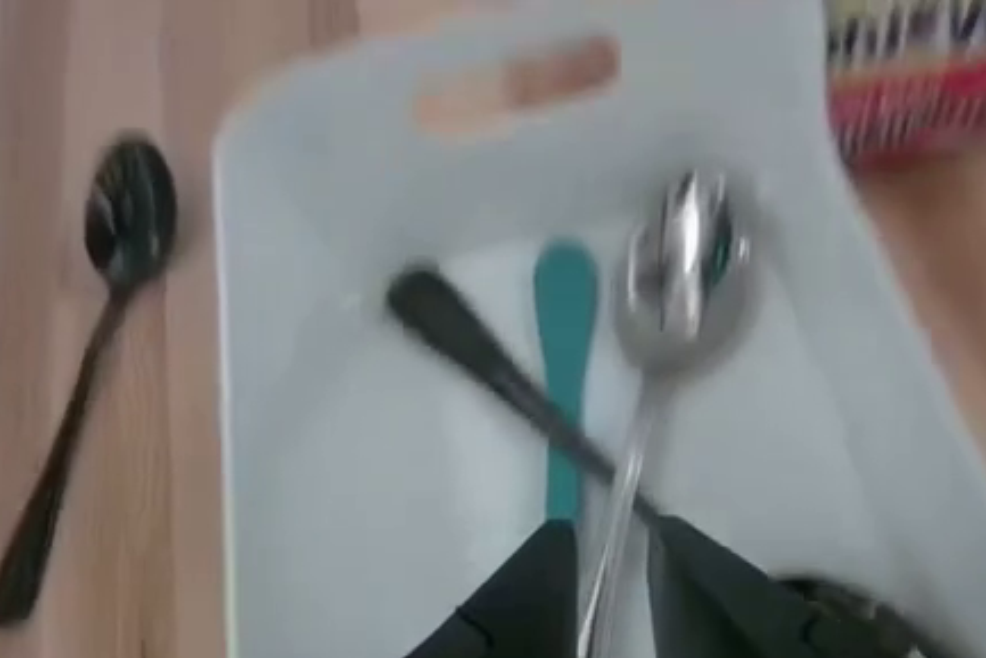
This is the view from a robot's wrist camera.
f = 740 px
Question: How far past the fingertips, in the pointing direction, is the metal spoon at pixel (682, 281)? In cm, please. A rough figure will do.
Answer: Approximately 12cm.

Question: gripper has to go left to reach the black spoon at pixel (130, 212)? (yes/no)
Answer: Yes.

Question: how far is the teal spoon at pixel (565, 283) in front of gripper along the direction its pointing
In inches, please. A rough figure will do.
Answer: It's 5in.

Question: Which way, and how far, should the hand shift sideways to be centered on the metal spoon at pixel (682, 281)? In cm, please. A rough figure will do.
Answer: Approximately 3cm right.

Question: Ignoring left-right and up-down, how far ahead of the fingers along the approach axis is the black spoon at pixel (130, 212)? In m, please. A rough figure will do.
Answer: I'd say 0.17m.

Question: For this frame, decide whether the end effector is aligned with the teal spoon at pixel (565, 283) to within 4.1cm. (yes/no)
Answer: Yes.

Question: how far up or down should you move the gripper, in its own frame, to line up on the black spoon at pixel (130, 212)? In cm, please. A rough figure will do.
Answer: Move the gripper 4cm up.

